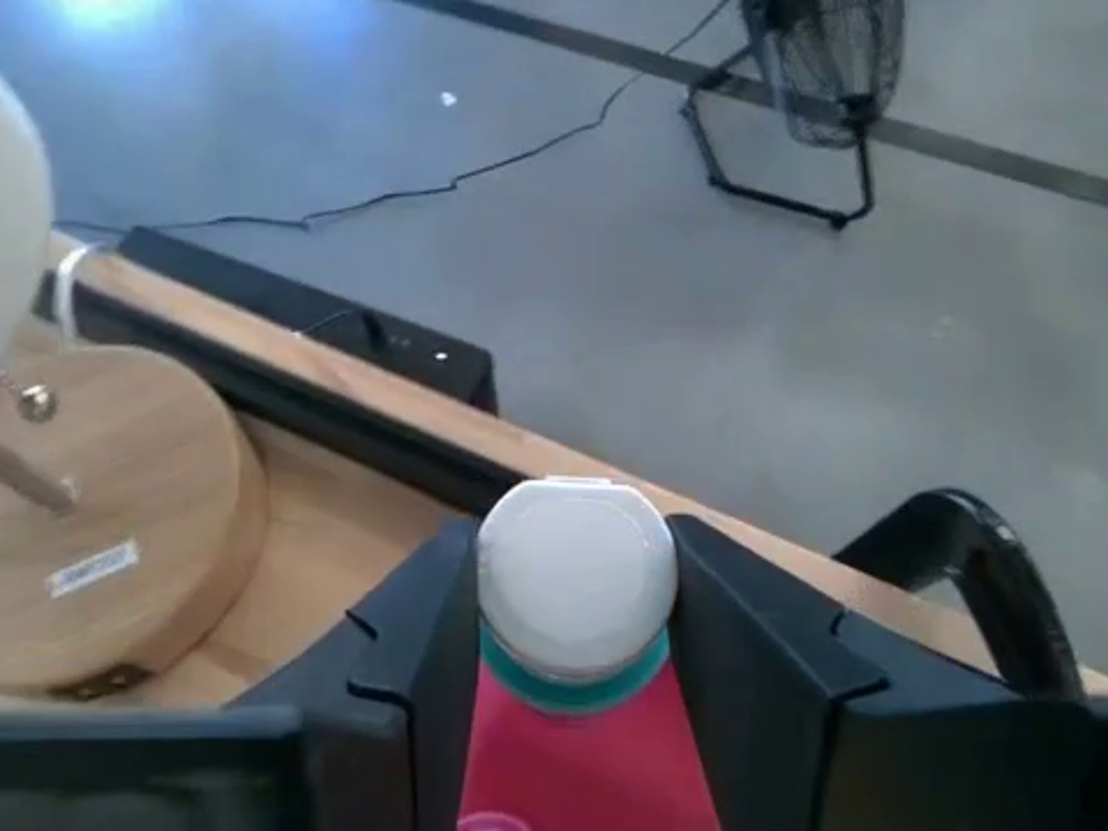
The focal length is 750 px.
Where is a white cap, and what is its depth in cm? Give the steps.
Position in the image: (578, 573)
Opposite edges: (577, 478), (577, 682)
Size in the image = 682 − 478 = 204 px
Physical size ≈ 2.6 cm
Distance from the camera = focal length × physical size / size in the image = 750 × 2.6 / 204 = 9.6 cm
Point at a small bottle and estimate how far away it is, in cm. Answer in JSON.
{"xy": [582, 758], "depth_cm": 27.0}
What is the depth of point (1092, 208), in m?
1.472
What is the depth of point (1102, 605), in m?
1.130
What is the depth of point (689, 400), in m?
1.309
